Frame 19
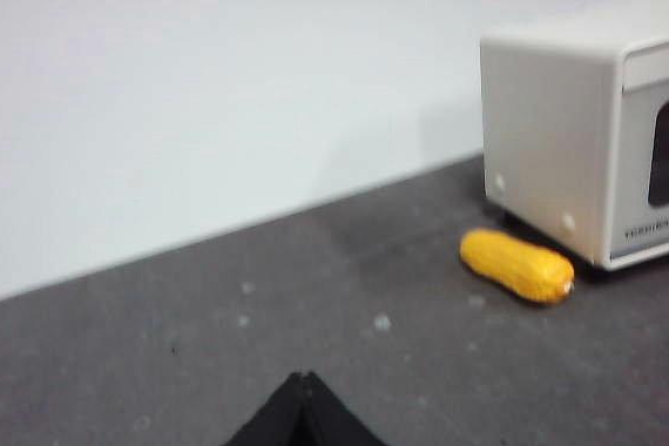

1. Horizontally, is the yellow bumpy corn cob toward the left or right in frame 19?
Right.
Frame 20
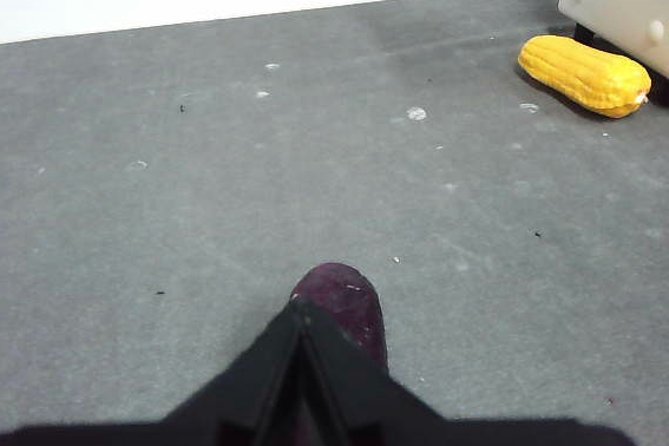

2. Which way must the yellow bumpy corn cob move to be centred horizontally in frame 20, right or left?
Left.
